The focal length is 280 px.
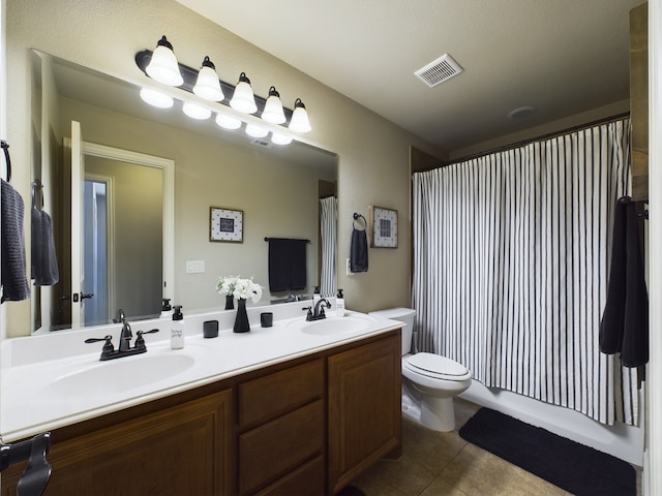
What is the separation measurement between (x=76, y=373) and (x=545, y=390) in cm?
262

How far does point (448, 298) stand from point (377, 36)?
2.01 meters

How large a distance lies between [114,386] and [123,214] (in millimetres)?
749

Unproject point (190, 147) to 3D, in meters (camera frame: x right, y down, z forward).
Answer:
(-0.75, -0.54, 1.48)

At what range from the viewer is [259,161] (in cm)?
173

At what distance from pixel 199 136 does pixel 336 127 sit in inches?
39.7

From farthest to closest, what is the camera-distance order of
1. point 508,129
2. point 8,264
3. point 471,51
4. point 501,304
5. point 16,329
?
point 508,129 → point 501,304 → point 471,51 → point 16,329 → point 8,264

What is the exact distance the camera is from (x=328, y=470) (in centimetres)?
127

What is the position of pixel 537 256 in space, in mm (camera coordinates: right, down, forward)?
(1483, 63, 1998)

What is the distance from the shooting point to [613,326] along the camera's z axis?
1.34 metres

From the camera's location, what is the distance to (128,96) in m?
1.29

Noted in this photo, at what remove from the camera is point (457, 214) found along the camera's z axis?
7.93 feet

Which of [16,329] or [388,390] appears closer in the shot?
[16,329]

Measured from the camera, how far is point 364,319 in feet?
5.82

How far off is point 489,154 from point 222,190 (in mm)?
2046

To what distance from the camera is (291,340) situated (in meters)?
1.35

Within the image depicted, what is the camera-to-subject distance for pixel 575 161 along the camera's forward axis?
6.04 feet

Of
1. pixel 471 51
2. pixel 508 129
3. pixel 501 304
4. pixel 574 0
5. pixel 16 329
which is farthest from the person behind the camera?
pixel 508 129

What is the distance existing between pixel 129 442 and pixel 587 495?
2110 mm

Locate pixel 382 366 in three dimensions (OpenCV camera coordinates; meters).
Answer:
(0.28, 0.65, 1.53)

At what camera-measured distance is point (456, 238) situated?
2.42m

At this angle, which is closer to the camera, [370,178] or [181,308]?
[181,308]
